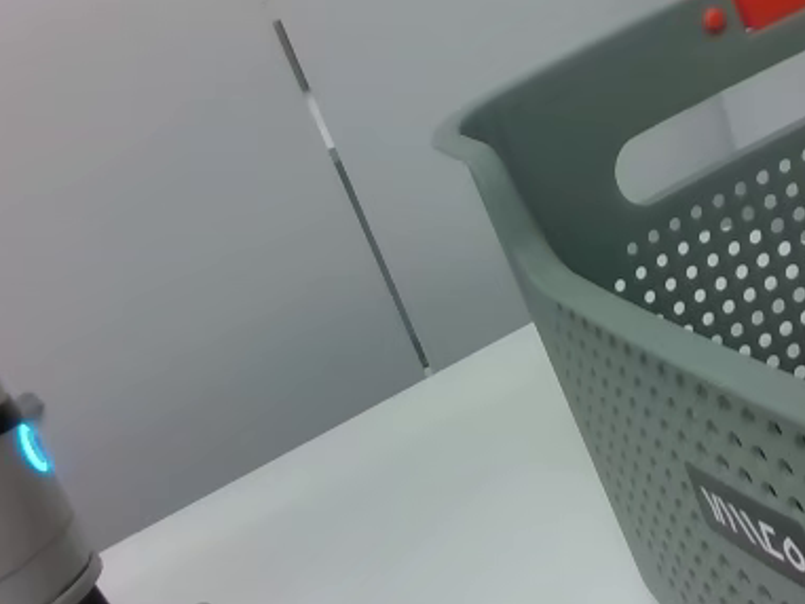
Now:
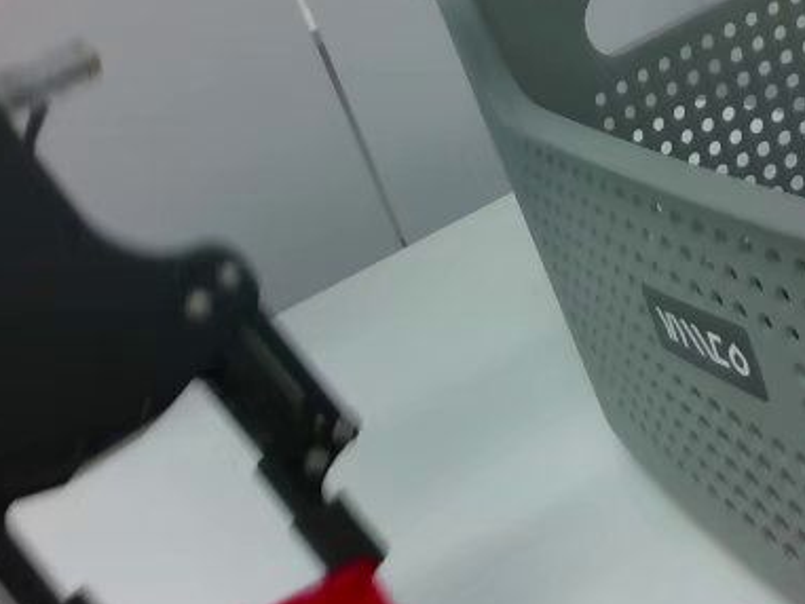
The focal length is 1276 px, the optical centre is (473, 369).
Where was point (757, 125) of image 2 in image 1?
[792, 271]
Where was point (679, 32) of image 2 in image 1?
[711, 180]
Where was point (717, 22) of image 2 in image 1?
[750, 169]
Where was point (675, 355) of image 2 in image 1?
[721, 537]
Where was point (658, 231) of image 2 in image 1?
[703, 413]
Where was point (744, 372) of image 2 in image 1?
[801, 568]
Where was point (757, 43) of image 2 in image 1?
[791, 189]
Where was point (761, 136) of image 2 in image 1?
[797, 281]
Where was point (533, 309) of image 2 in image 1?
[561, 449]
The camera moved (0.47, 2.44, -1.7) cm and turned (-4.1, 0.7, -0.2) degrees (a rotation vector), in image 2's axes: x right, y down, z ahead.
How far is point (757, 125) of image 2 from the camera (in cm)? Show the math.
Match in image 1: (792, 271)
Lens distortion: small
Without the rotation = (792, 271) rotated by (4.1, -0.7, 0.2) degrees = (778, 180)
Disparity in y = 180 - 125 = 55 px
Pixels from centre = 180 - 369 = -189 px
Depth = (focal length * move down - pixels from centre * move ahead) / disparity = (1276 * 2.44 - (-189) * (-1.7)) / 55 = (3113.44 - 321.3) / 55 = 2792.14 / 55 = 50.8 cm
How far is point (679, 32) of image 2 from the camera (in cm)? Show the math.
Match in image 1: (711, 180)
Lens distortion: small
Without the rotation = (711, 180) rotated by (4.1, -0.7, 0.2) degrees = (699, 87)
Disparity in y = 87 - 32 = 55 px
Pixels from centre = 87 - 369 = -282 px
Depth = (focal length * move down - pixels from centre * move ahead) / disparity = (1276 * 2.44 - (-282) * (-1.7)) / 55 = (3113.44 - 479.4) / 55 = 2634.04 / 55 = 47.9 cm
